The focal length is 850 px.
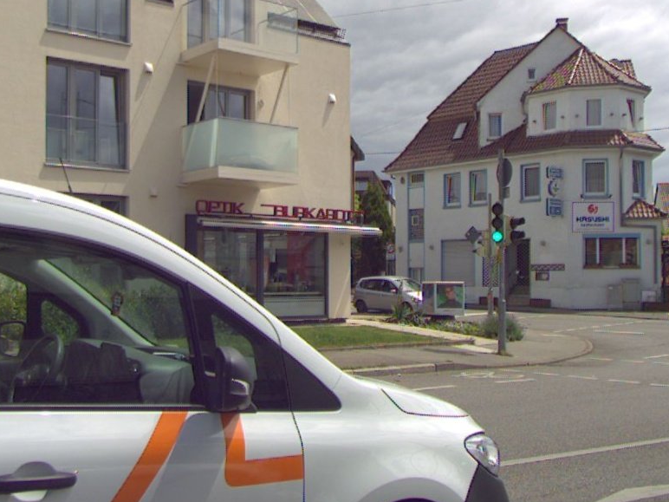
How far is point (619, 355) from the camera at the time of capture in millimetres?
18174

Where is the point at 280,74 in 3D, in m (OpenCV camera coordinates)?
(-1.45, -4.37, 22.01)

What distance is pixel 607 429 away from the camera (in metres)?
8.89

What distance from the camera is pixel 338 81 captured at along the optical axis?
923 inches

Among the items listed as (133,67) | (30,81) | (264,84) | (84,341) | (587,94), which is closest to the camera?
(84,341)

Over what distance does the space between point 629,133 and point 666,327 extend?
18.2 metres

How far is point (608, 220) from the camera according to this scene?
41.7 metres

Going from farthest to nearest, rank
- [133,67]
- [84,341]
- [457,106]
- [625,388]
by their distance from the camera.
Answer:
1. [457,106]
2. [133,67]
3. [625,388]
4. [84,341]

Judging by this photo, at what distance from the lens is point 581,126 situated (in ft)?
138

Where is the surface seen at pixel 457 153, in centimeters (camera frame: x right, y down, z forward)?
(625, -493, 4606)

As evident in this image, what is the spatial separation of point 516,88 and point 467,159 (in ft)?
13.7

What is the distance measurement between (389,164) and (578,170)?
1104cm

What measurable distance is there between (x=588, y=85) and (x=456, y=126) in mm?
8984

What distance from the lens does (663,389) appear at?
41.0 ft

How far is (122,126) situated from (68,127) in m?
1.31

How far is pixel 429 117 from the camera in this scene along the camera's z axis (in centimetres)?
4950

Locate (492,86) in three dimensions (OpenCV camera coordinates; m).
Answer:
(8.01, -8.22, 45.69)

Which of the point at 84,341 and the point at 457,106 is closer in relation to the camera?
the point at 84,341

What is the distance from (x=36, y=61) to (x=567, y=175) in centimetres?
3003

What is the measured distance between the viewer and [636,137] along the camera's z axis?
42.1 metres

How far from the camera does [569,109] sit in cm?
4245

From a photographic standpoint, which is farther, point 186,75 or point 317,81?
point 317,81

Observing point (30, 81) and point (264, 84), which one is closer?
point (30, 81)
